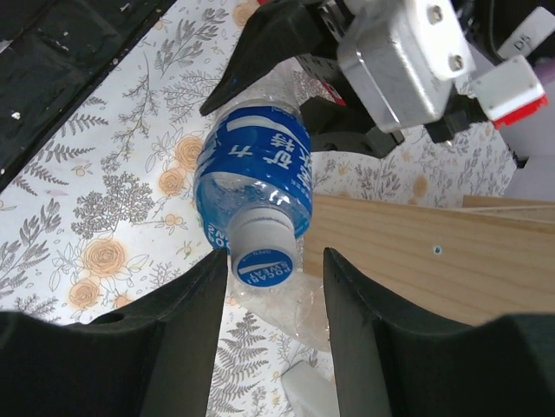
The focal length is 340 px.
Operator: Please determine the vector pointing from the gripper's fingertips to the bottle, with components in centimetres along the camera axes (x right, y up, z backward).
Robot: [-1.0, 3.6, -0.8]
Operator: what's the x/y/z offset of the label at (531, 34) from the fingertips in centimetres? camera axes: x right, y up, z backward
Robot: [12.9, 10.9, -2.1]
